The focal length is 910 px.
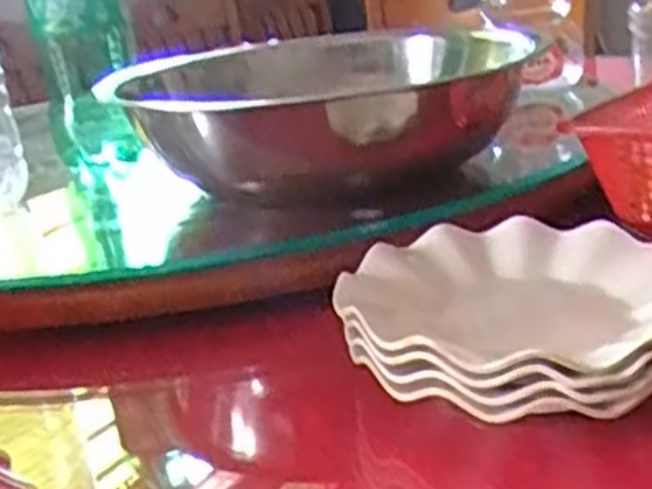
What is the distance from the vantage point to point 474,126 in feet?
2.106

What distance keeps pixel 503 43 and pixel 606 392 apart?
15.60 inches

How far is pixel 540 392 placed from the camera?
375 mm

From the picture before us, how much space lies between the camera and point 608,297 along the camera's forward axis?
482 millimetres

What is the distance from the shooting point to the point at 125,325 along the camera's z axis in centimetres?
59.1

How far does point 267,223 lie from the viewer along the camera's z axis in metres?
0.680

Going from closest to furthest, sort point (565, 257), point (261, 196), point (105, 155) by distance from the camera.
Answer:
1. point (565, 257)
2. point (261, 196)
3. point (105, 155)

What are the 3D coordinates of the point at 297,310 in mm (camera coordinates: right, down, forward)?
(-19, 45, 619)

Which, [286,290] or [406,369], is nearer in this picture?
[406,369]

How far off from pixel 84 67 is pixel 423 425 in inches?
21.61

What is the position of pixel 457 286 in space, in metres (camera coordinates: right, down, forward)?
(0.075, 0.024, 0.521)

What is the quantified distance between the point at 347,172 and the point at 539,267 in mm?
152

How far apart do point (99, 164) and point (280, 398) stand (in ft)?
0.957

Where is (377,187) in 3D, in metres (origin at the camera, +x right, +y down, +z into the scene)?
(0.036, -0.040, 0.635)

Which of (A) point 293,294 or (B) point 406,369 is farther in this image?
(A) point 293,294

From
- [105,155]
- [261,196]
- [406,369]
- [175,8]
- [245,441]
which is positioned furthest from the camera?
[175,8]

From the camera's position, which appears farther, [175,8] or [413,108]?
[175,8]

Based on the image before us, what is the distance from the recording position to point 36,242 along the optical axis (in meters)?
0.805

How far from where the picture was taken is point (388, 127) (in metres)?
0.607

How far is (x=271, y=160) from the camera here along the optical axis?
0.612 meters

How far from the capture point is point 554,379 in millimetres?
375

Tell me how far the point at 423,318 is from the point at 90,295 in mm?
215

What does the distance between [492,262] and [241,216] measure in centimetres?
23.1
